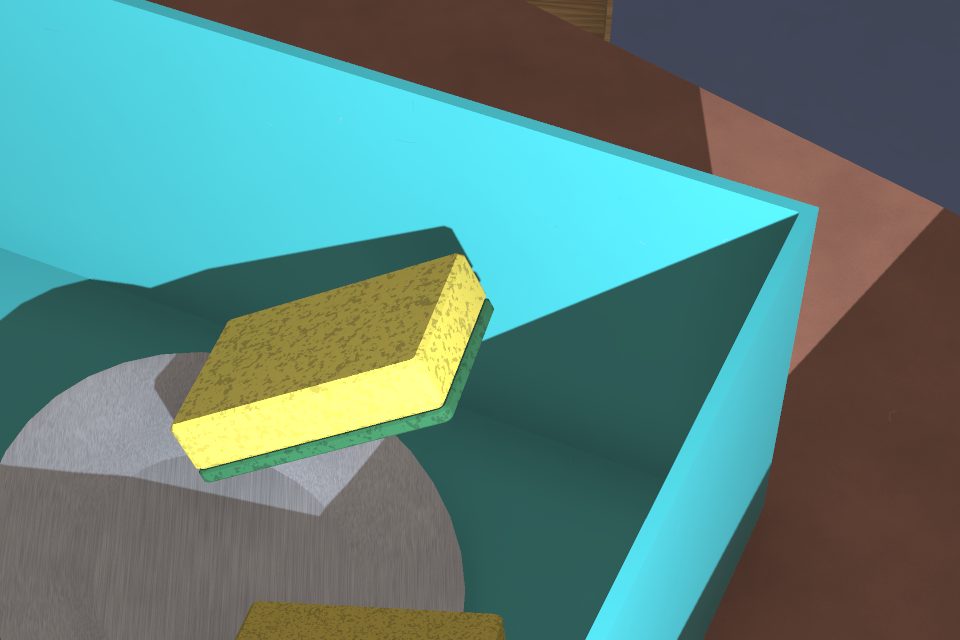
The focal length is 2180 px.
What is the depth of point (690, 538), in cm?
73.9
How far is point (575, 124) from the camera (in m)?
1.065
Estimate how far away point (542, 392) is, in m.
0.900
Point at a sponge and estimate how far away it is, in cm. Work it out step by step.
Pixel: (335, 369)
Endpoints: (174, 419), (487, 326)
Span in the image = √((487 − 174)² + (419 − 326)²) = 327 px
True span ≈ 12.3 cm
Distance from the camera = focal length × true span ÷ span in the image = 2180 × 12.3 ÷ 327 = 82.0 cm
